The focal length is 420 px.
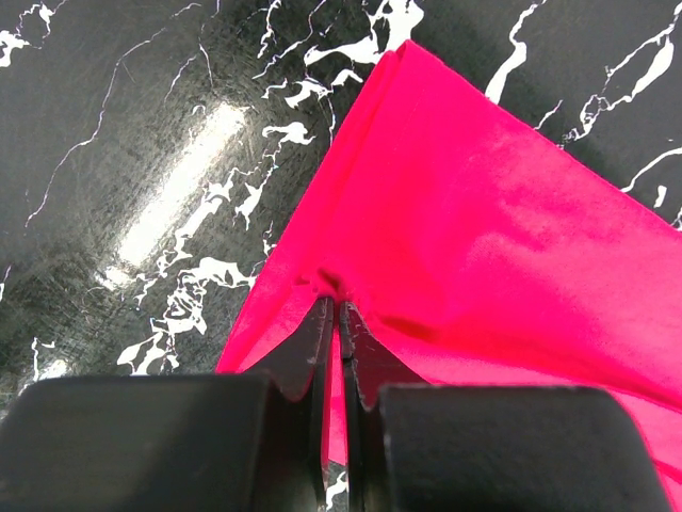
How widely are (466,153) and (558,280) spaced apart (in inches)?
3.41

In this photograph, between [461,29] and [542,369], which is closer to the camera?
[461,29]

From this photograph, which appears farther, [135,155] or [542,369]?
[542,369]

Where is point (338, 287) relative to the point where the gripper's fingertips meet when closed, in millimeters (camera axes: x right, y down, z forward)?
(0, -6, 53)

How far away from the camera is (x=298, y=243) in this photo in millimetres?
200

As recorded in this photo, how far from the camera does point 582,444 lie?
31 millimetres

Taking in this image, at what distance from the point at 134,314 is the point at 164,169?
7.7cm

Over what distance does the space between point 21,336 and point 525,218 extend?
0.26 m

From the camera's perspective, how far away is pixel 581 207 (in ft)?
0.68

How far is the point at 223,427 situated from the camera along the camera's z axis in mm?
41

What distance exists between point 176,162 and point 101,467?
0.18 m

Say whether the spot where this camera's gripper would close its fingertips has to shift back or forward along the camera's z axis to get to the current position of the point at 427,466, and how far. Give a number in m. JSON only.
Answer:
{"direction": "back", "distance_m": 0.112}

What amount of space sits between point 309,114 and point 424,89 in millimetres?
53

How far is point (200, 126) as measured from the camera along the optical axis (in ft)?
0.62

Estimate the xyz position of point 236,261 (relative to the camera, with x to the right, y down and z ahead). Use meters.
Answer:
(-0.054, 0.001, 0.209)

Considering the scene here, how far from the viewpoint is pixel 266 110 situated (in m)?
0.19

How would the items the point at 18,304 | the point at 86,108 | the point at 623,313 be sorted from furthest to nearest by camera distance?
1. the point at 623,313
2. the point at 18,304
3. the point at 86,108

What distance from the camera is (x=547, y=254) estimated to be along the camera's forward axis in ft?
0.70

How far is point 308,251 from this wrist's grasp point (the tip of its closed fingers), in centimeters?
5.7

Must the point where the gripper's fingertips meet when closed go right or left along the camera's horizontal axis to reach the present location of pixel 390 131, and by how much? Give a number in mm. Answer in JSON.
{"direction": "right", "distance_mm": 24}

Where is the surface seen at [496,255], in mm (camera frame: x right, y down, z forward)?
(77, -2, 209)

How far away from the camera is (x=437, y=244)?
8.01 inches

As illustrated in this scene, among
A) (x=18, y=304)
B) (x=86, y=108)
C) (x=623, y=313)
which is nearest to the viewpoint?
(x=86, y=108)

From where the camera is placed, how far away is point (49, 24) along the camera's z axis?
175 mm

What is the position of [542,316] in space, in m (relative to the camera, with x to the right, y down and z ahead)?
(0.108, 0.030, 0.223)

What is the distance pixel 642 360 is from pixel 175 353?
0.865ft

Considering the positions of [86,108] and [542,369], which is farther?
[542,369]
